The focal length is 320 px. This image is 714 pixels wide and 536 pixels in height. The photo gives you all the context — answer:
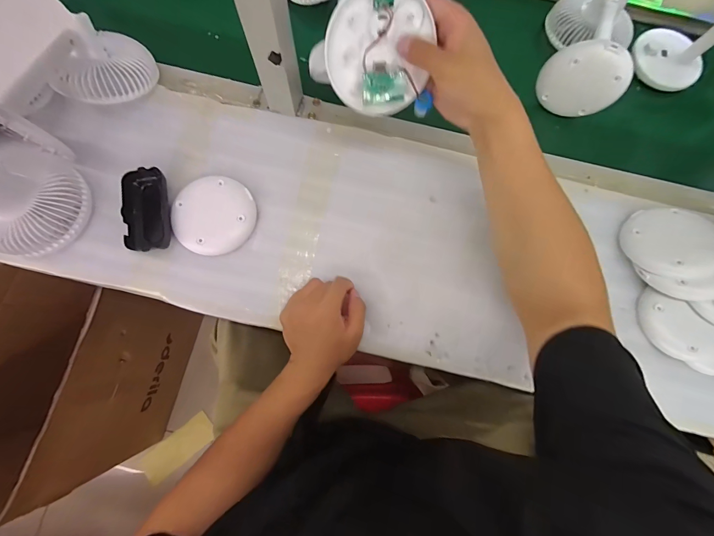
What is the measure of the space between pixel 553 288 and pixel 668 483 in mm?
170

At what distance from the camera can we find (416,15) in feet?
0.99

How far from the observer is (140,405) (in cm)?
90.2

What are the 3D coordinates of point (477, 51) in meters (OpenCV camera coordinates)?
(0.119, -0.213, 0.310)

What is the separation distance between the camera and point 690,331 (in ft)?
1.30

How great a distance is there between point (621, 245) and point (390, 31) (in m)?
0.42

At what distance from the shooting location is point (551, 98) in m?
0.47

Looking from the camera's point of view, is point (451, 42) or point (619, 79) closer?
point (451, 42)

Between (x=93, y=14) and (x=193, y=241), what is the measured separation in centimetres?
54.9

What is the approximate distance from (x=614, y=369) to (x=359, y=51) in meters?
0.37

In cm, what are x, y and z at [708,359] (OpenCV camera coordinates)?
(43.9, 11.5, 39.4)

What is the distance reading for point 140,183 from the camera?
1.404 feet

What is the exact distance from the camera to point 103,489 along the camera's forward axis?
3.859 feet

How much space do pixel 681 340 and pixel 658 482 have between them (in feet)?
1.07

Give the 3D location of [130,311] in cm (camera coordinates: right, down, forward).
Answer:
(-54.2, 10.5, 75.7)

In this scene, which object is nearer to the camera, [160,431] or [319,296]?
[319,296]

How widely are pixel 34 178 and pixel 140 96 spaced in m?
0.17

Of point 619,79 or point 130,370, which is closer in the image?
point 619,79

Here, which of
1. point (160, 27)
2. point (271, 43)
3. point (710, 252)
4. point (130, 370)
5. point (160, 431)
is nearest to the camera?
point (271, 43)

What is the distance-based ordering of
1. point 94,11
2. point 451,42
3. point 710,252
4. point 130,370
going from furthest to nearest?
point 130,370 > point 94,11 > point 710,252 > point 451,42

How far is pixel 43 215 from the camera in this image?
15.66 inches

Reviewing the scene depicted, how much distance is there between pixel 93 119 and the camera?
46.1 cm

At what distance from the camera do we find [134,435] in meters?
0.92
